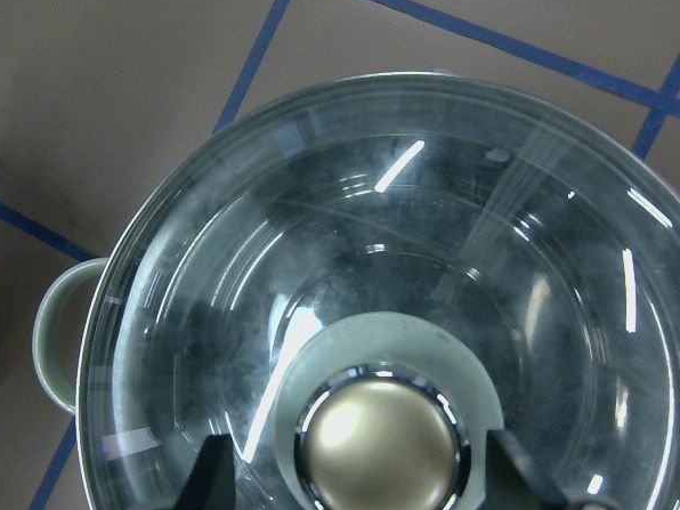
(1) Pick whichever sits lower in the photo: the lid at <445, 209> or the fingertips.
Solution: the fingertips
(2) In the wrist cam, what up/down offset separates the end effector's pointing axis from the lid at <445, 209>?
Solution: up: 7.3 cm
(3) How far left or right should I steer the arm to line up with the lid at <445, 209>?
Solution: right: 4.9 cm
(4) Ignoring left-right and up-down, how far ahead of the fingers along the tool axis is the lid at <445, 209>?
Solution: 10.0 cm
